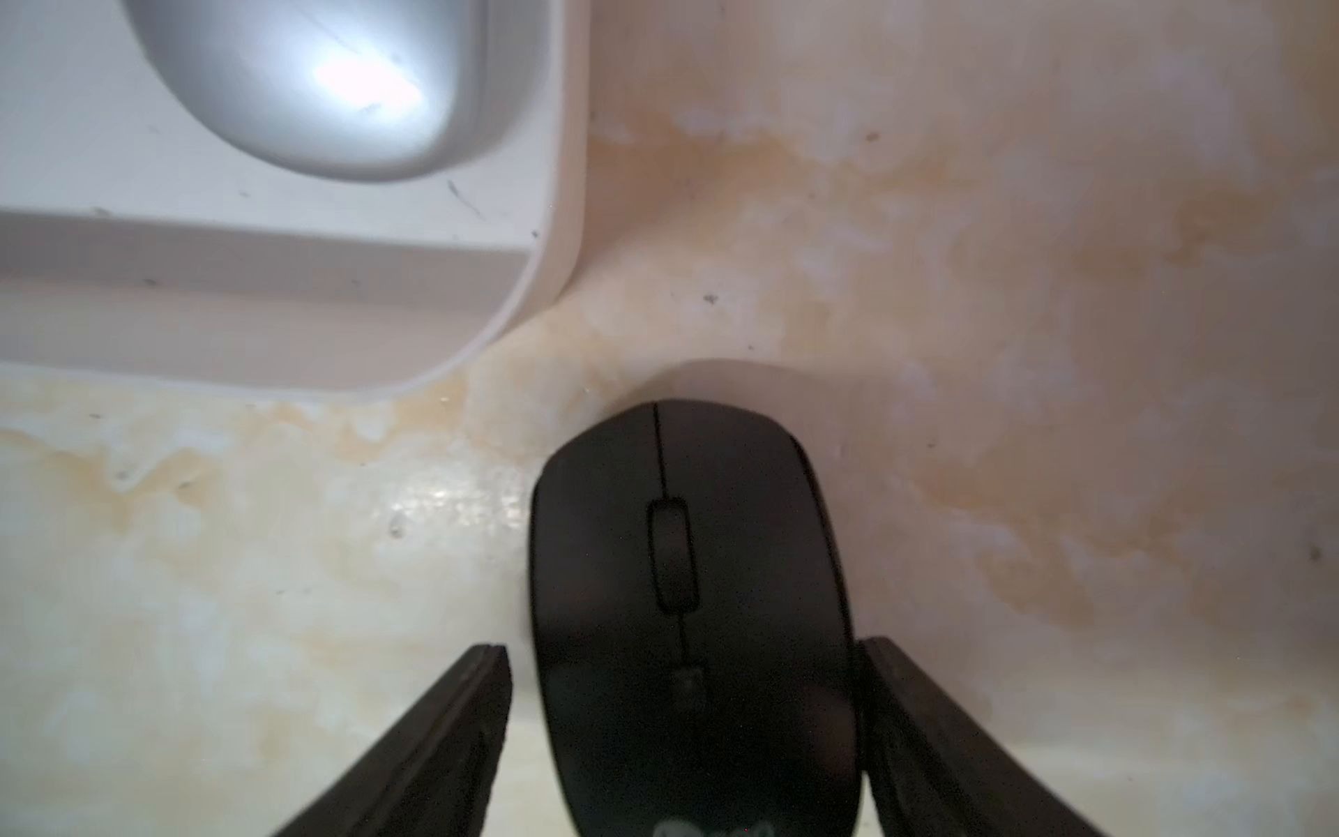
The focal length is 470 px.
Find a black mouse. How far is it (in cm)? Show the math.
Position in the image: (694, 649)
Endpoints: (533, 629), (848, 614)
Size in pixels = sqrt((848 - 533)^2 + (629 - 614)^2) = 315 px
Real size: about 5.5 cm
Depth = focal length * real size / size in pixels = 470 * 5.5 / 315 = 8.2 cm
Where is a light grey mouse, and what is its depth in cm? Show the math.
Position in the image: (341, 88)
Endpoints: (171, 90), (481, 90)
Size in pixels = 481 - 171 = 310 px
Real size: about 4.8 cm
Depth = focal length * real size / size in pixels = 470 * 4.8 / 310 = 7.3 cm
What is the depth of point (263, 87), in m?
0.071
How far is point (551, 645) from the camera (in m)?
0.082
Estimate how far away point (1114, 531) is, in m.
0.099
